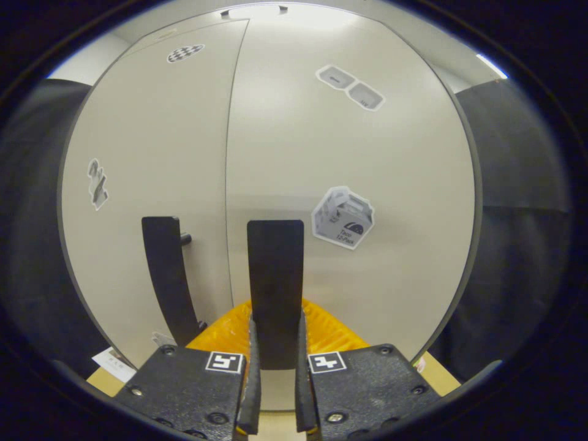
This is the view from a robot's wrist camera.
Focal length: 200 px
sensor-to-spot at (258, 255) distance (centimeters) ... 10.5
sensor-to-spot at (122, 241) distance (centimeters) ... 14.0
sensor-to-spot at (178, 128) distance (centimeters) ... 13.4
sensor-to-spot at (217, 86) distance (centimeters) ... 13.1
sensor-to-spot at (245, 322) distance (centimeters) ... 10.2
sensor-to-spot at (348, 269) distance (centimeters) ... 15.8
